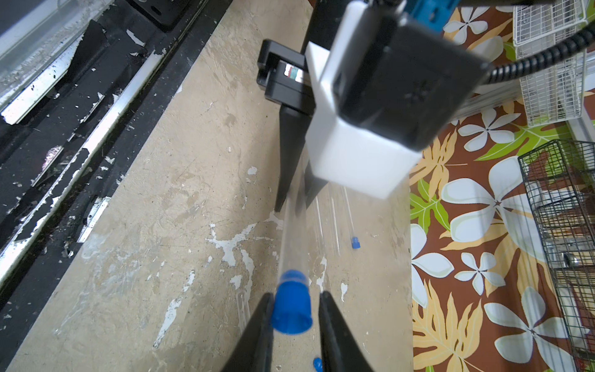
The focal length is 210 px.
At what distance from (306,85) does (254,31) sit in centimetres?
31.4

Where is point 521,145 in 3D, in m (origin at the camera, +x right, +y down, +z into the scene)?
(0.614, -0.102, 0.567)

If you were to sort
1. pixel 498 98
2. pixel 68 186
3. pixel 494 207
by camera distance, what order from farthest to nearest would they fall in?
pixel 498 98, pixel 494 207, pixel 68 186

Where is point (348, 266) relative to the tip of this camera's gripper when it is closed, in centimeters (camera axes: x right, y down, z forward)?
(10.6, 10.3, 32.8)

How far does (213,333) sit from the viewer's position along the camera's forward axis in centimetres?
23.6

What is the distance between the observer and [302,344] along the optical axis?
1.030 feet

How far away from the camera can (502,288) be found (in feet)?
1.594

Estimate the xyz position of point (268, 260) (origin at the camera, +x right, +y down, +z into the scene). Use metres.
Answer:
(-0.040, 0.101, 0.302)

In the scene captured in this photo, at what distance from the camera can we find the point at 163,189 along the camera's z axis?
0.753 feet

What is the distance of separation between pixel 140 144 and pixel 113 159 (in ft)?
0.096

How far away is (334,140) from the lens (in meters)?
0.061

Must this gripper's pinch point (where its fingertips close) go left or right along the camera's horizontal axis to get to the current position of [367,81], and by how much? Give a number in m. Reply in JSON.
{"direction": "right", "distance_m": 0.017}

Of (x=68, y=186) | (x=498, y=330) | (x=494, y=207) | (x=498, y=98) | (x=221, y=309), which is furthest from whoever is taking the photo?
(x=498, y=98)

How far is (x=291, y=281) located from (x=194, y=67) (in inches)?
11.74

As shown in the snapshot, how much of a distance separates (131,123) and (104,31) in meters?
0.090

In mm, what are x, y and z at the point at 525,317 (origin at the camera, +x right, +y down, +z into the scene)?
(491, 264, 444)

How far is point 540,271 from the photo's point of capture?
45.4 centimetres

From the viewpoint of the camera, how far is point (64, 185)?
17.9 cm

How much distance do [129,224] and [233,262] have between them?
0.389 feet

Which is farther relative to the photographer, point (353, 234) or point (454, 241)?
point (454, 241)

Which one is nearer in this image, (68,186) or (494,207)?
(68,186)

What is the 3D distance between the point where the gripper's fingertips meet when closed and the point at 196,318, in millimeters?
192

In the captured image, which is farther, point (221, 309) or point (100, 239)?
point (221, 309)

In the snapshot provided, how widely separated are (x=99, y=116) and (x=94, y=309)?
6.51 inches

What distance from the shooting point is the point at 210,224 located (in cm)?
25.6

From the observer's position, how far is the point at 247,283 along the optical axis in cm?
27.4

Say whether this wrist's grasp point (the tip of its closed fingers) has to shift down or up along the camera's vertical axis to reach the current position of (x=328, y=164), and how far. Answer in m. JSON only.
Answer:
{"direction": "up", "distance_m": 0.057}
